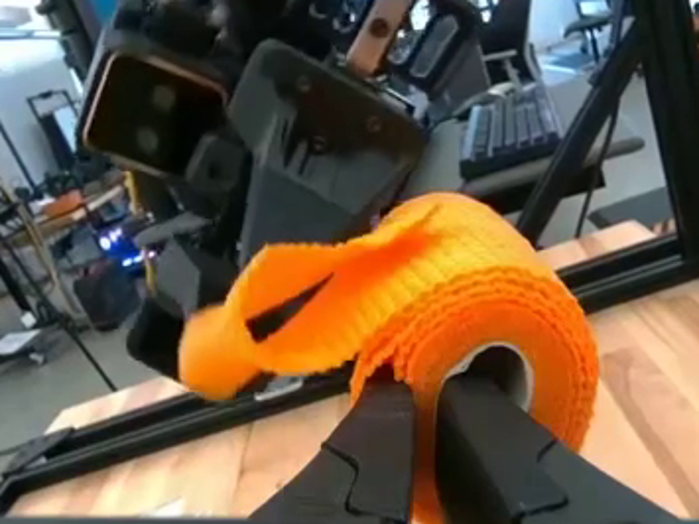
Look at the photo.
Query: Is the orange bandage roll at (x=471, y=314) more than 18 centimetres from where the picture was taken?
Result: nope
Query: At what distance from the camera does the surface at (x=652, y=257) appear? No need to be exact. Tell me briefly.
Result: About 61 centimetres from the camera.
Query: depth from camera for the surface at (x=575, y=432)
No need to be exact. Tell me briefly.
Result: Somewhere near 10 centimetres.
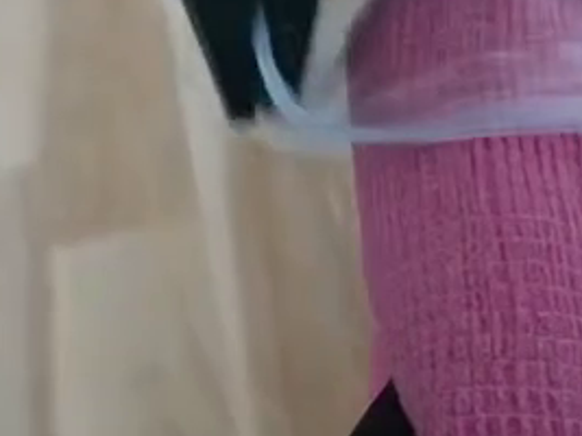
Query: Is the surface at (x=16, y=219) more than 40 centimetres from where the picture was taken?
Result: nope
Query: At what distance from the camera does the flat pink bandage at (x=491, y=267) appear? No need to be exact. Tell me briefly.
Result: About 8 centimetres from the camera.
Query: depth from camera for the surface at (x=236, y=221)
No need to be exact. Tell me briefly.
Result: Somewhere near 21 centimetres.
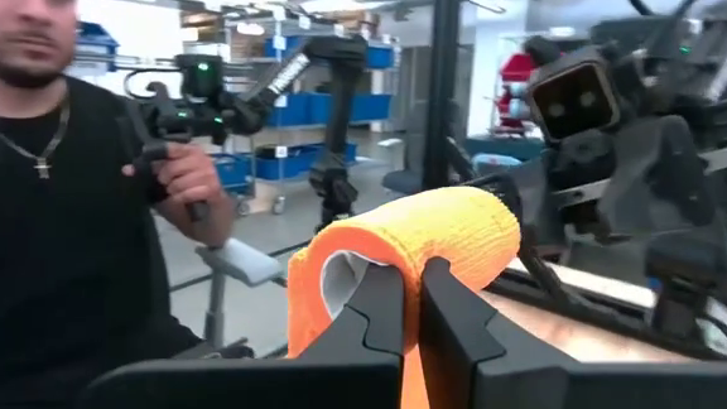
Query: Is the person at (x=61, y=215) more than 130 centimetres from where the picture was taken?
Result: nope
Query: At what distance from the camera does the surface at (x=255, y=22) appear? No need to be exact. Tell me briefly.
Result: About 414 centimetres from the camera.
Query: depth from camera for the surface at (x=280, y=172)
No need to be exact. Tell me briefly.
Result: Somewhere near 364 centimetres.
